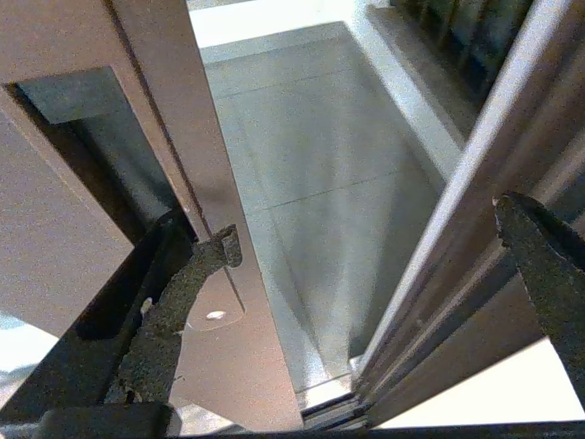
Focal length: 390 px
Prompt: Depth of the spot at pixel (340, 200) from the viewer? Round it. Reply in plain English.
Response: 1.3 meters, roughly.

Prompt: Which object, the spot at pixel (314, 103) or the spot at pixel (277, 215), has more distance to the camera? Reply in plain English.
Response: The more distant is the spot at pixel (314, 103).

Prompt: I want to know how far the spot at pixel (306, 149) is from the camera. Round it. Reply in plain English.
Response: Depth: 1.4 meters.

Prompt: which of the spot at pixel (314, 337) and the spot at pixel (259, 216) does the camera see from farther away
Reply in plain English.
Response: The spot at pixel (259, 216) is further away.

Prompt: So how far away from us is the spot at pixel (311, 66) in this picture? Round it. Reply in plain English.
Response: That's 1.6 meters.

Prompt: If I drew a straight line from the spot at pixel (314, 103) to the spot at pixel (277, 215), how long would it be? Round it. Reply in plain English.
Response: Roughly 0.5 meters in a straight line.

